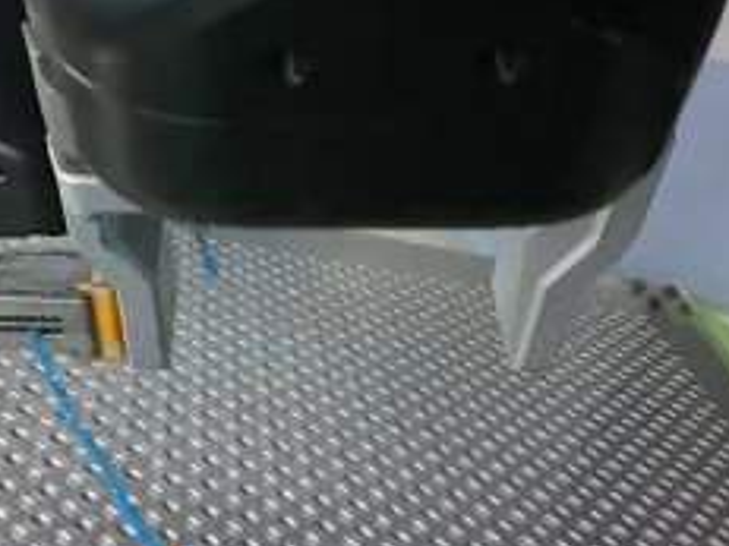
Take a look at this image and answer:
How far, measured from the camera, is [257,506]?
0.48 meters

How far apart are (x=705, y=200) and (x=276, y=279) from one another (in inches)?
21.36

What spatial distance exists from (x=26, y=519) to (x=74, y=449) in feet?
0.18

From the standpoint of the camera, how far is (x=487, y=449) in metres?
0.59

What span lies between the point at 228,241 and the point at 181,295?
0.333 ft

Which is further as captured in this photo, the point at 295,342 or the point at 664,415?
the point at 664,415

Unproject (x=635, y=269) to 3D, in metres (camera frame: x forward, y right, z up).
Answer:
(1.072, 0.290, 0.003)

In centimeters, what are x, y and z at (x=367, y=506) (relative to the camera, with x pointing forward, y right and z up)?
(50.8, 0.2, -12.4)

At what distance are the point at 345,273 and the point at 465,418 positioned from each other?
0.588ft

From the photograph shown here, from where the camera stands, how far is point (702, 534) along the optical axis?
57.0 cm

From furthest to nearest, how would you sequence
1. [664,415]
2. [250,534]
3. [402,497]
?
[664,415]
[402,497]
[250,534]

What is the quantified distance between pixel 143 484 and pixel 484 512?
18.8 cm

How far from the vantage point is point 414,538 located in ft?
1.63

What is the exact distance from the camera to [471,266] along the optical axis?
809 millimetres

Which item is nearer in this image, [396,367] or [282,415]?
[282,415]

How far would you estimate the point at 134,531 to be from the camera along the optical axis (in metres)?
0.44

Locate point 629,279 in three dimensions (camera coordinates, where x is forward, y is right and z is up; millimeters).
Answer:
(879, 233, -6)

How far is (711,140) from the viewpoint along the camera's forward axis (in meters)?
1.03

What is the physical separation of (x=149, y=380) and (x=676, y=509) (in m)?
0.32

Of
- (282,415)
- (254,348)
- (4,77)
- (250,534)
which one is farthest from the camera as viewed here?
(254,348)

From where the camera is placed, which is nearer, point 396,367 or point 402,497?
point 402,497

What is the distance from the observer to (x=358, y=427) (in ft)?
1.87

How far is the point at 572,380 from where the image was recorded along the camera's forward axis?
686 millimetres
